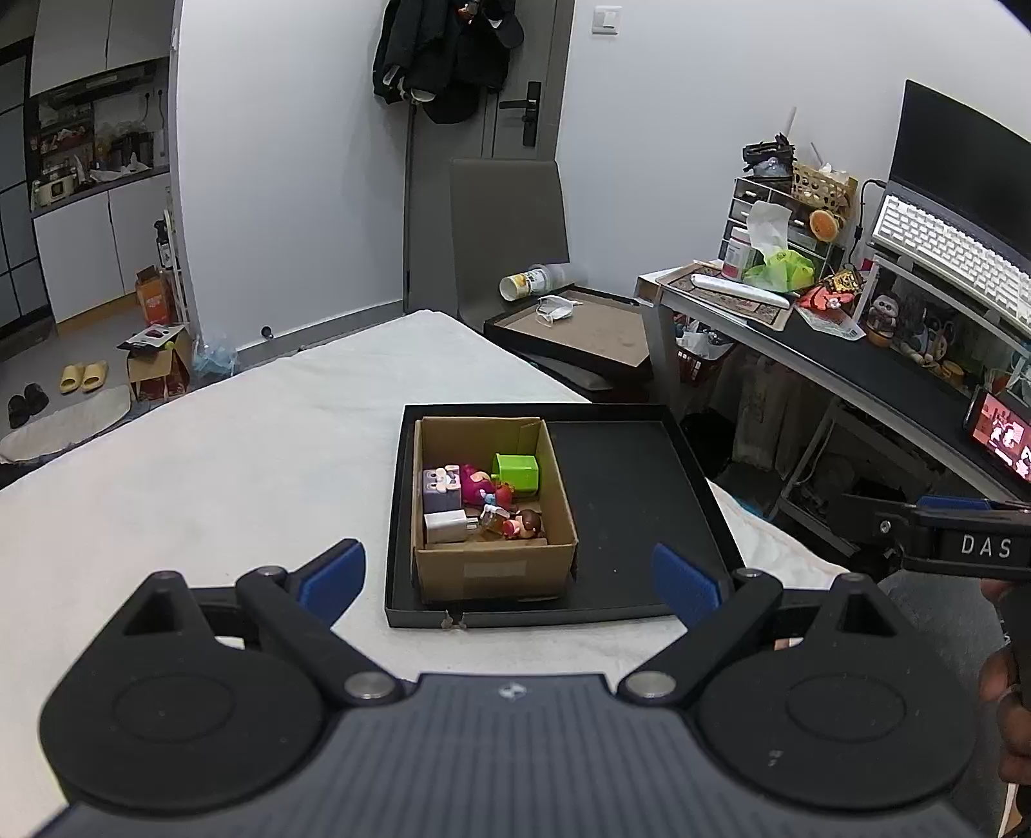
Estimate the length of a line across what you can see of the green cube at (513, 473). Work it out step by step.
Actual span ~ 5.7 cm
Edge pixels: (491, 473), (538, 475)
Span in pixels = sqrt((538 - 491)**2 + (475 - 473)**2) = 47 px
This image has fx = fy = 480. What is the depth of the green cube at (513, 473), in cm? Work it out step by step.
Distance = focal length * actual span / span in pixels = 480 * 5.7 / 47 = 58.2 cm
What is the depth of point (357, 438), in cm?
69.9
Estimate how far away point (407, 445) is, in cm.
68.9
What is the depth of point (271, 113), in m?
1.25
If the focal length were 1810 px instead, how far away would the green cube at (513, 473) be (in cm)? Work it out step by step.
Distance = focal length * actual span / span in pixels = 1810 * 5.7 / 47 = 219.5 cm
